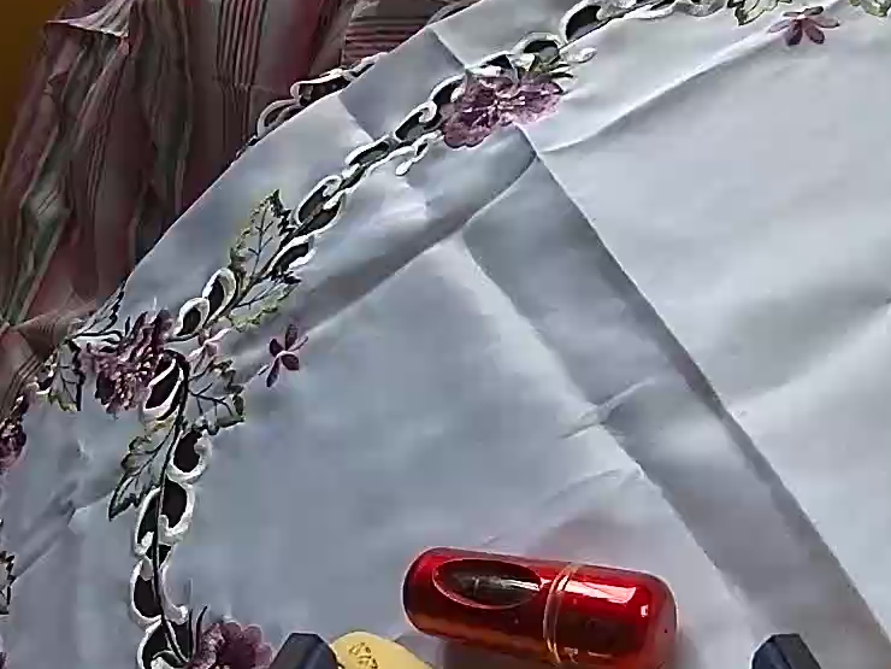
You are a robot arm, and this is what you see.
width check, the red metallic capsule-shaped case located at (574, 615) vs 0.01 meters: is it wider
Yes or no?
=> yes
